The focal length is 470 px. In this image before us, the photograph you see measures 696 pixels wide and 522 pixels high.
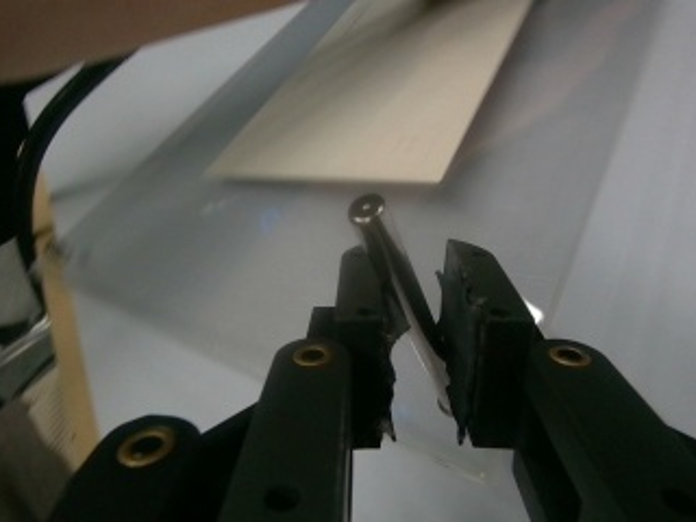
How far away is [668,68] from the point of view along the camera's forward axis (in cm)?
20.1

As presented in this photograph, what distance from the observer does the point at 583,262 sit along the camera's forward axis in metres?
0.159

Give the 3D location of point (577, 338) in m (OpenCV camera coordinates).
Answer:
(0.072, 0.024, 0.144)

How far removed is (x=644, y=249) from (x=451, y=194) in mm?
76

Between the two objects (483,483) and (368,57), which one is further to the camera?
(368,57)

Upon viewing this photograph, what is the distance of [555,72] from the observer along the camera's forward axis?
22.4cm

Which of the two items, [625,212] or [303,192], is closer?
[625,212]

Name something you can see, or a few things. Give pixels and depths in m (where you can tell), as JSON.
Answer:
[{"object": "paper", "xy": [386, 112], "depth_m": 0.252}, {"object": "slanted metal rod", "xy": [392, 255]}]

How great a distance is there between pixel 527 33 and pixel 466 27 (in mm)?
39

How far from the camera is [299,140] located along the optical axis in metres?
0.264

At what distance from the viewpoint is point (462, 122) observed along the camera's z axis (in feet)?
0.735

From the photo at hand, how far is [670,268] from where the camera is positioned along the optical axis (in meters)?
0.147

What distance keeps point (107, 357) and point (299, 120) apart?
16.0 centimetres

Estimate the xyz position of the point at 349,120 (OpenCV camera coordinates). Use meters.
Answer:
(0.001, -0.077, 0.259)

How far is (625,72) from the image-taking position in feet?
0.684

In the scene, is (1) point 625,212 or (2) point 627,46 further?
(2) point 627,46

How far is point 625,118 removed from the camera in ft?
0.629
